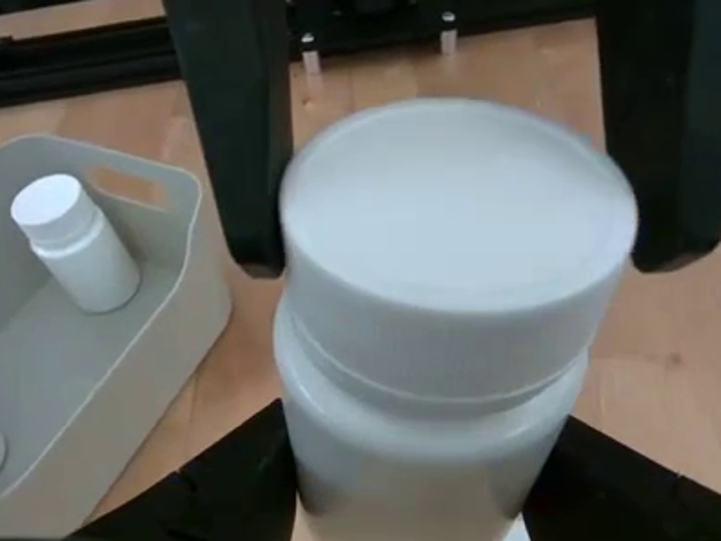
Pushing the white cap at (460, 207) in a straight line until it touches the bottle at (57, 215): which way does the white cap at (460, 207) travel in the camera's view, left or right? left
If paper is unrolled rightward across the image from beyond both, which of the bottle at (57, 215) or the white cap at (460, 207) vanishes under it second? the white cap
